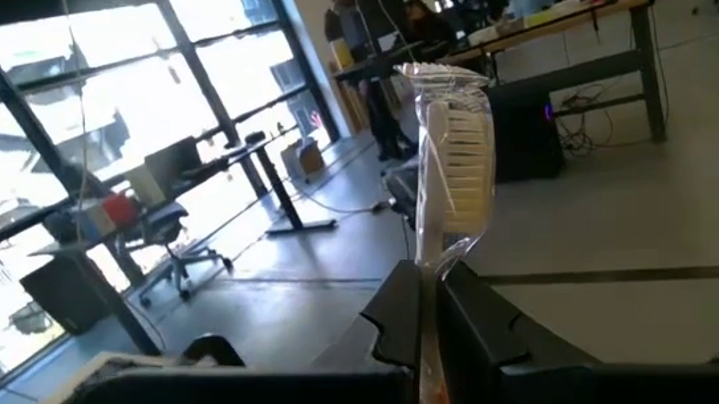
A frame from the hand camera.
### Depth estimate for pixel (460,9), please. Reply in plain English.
Pixel (460,9) sits about 3.13 meters away.

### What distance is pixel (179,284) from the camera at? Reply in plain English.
3.17 meters, roughly.

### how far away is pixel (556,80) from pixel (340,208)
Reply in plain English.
About 1.80 meters.

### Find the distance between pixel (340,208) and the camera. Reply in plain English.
3.42 meters from the camera.

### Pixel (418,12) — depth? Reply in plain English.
Roughly 2.89 meters from the viewpoint.

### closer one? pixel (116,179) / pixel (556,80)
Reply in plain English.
Pixel (556,80) is closer to the camera.

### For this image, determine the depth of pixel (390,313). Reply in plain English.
The camera is 0.07 meters from pixel (390,313).

